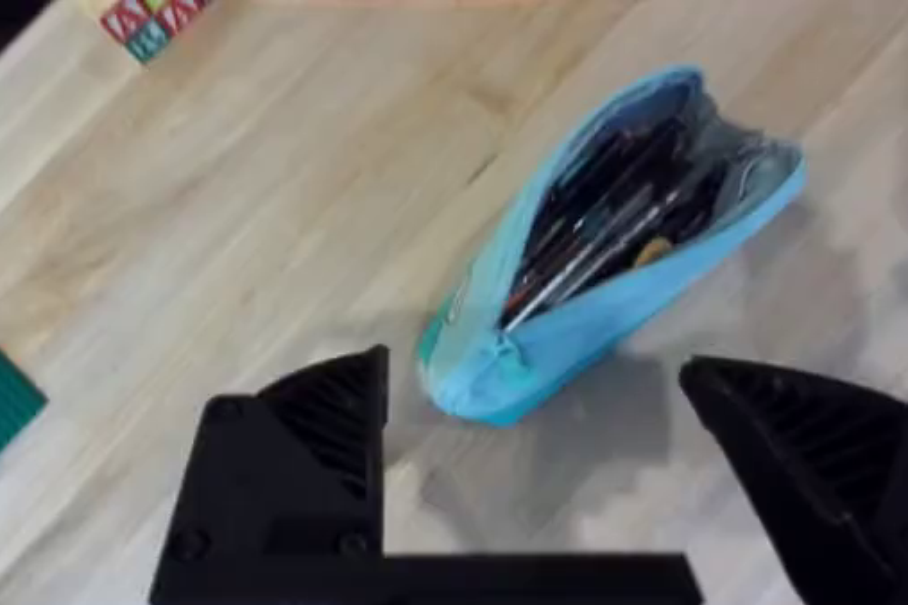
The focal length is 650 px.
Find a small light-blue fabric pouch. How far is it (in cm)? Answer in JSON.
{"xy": [491, 369], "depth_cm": 33.4}
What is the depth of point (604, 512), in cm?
39.5
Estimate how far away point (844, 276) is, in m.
0.402
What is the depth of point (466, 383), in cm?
34.7
